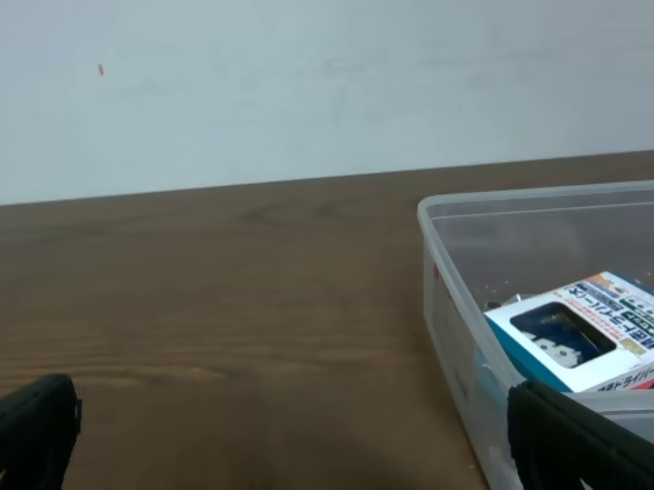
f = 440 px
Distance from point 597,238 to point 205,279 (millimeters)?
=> approx. 338mm
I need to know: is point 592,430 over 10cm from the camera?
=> no
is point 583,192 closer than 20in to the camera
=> yes
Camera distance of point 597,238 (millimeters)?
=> approx. 358mm
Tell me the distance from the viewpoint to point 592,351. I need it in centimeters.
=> approx. 27.9cm
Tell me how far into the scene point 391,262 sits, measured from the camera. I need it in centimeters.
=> approx. 44.1cm
